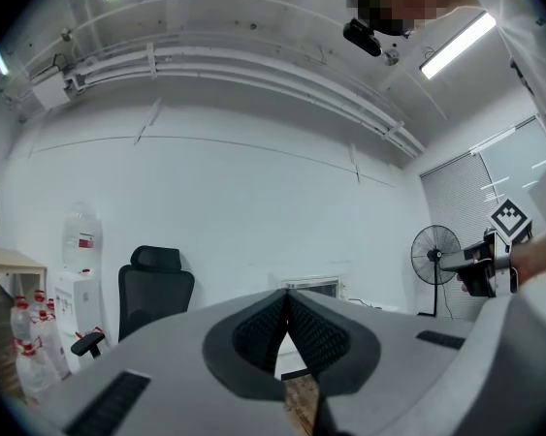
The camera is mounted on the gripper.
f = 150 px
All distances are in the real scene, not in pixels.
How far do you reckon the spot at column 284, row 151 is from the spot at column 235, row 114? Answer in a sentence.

In the real scene, the spot at column 284, row 151 and the spot at column 235, row 114 are separated by 0.7 m, point to point.

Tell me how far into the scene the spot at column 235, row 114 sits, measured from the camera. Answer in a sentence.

The range from the camera to the spot at column 235, row 114 is 1.4 m.

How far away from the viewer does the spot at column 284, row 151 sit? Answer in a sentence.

The camera's distance to the spot at column 284, row 151 comes out to 1.4 m.

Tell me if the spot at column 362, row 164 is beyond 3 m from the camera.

no

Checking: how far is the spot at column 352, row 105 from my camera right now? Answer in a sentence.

The camera sees the spot at column 352, row 105 at a depth of 1.3 m.

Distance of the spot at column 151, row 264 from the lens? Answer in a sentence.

Along the camera's viewing axis, the spot at column 151, row 264 is 0.8 m out.

